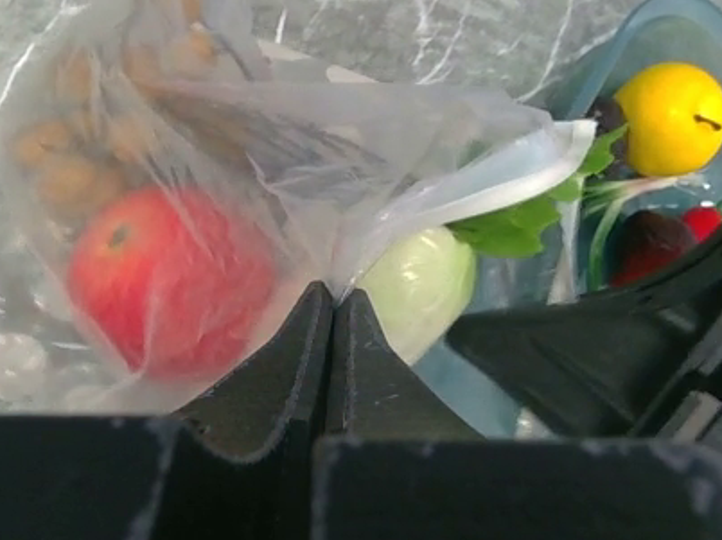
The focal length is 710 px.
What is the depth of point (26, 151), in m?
0.322
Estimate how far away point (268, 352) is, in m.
0.104
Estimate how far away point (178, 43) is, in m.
0.319
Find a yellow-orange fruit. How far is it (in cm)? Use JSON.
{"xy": [669, 115], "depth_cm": 46.4}
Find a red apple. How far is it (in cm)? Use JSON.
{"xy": [166, 278], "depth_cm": 26.0}
